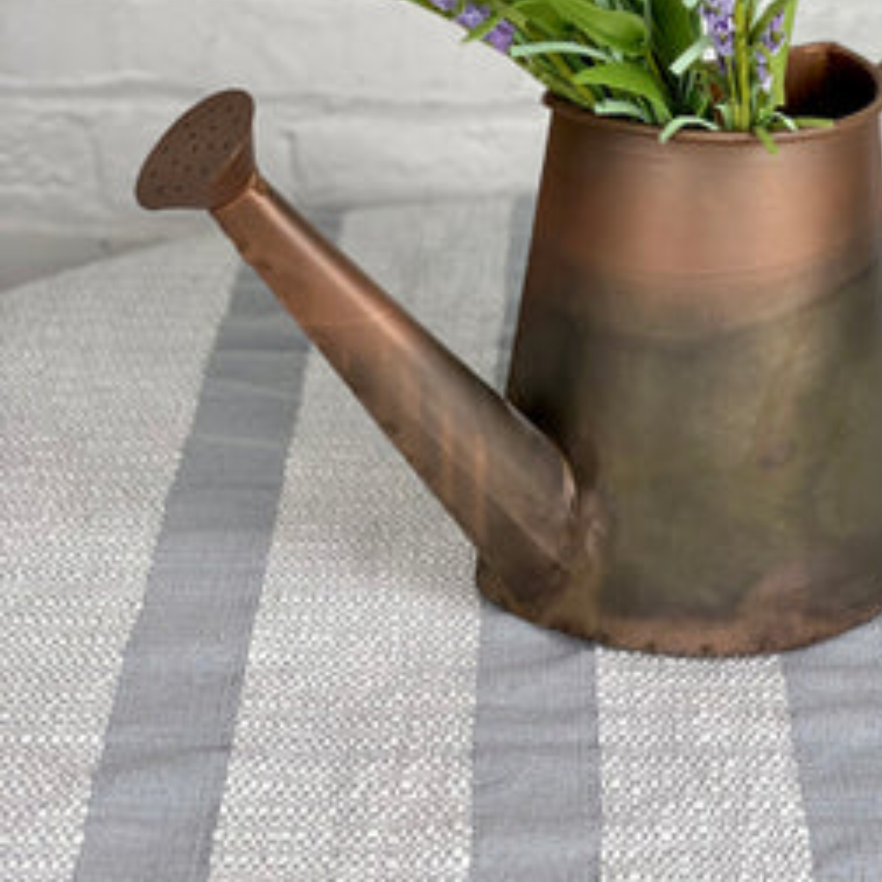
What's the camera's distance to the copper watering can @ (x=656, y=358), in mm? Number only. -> 994
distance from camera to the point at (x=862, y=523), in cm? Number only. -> 103.1
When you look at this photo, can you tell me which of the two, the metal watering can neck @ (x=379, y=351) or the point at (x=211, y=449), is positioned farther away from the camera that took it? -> point at (x=211, y=449)
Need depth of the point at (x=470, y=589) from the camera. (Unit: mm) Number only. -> 1057
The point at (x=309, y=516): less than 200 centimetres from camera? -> Yes.
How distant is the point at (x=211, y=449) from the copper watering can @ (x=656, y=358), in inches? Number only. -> 9.1
